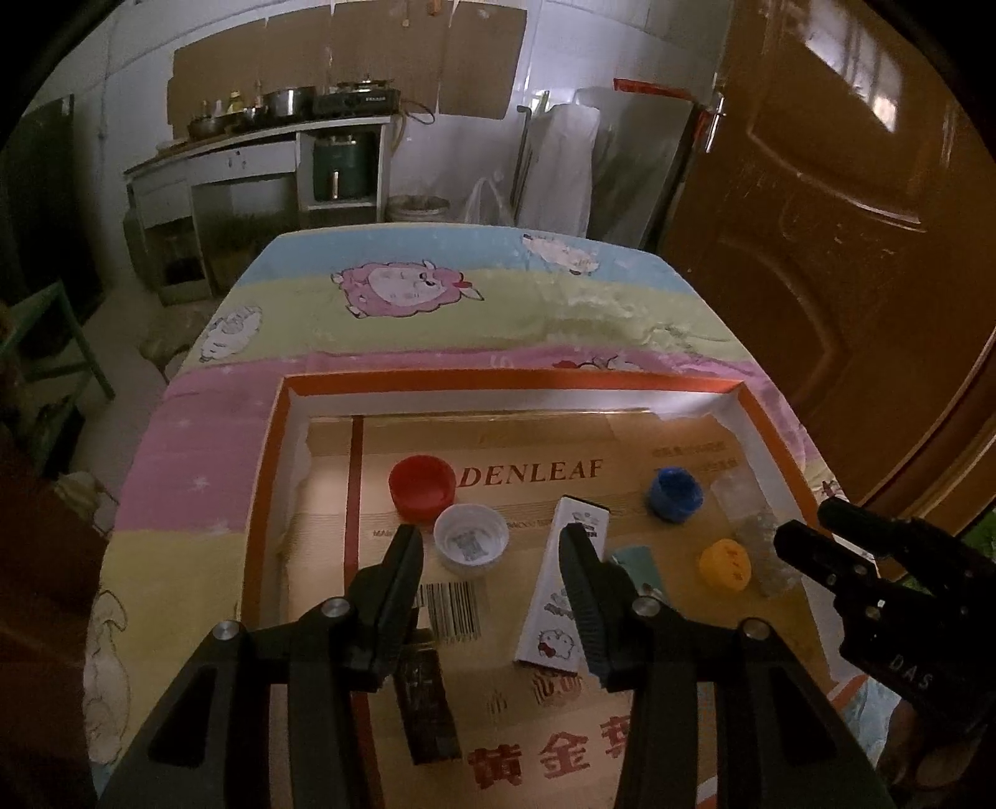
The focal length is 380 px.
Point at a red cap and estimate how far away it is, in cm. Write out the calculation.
Pixel: (422, 486)
Edges: (388, 483), (455, 496)
Size in pixels = sqrt((455 - 388)^2 + (496 - 483)^2) = 68 px
Real size: about 3.1 cm
Depth = focal length * real size / size in pixels = 380 * 3.1 / 68 = 17.3 cm
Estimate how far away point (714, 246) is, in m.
0.70
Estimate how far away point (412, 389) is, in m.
0.20
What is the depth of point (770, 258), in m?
0.53
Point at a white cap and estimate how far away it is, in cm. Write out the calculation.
Pixel: (472, 545)
Edges: (433, 537), (508, 537)
Size in pixels = 508 - 433 = 75 px
Real size: about 3.1 cm
Depth = focal length * real size / size in pixels = 380 * 3.1 / 75 = 15.7 cm
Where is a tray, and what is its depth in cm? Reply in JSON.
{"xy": [268, 473], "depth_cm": 14.5}
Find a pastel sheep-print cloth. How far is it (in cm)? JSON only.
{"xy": [436, 293], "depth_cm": 30.4}
